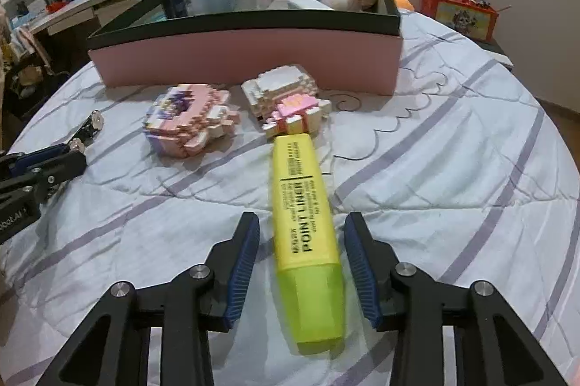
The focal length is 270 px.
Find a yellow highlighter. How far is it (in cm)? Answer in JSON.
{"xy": [305, 269], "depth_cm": 9.5}
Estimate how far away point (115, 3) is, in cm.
79.9
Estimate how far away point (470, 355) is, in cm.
4.7
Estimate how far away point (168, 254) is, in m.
0.11
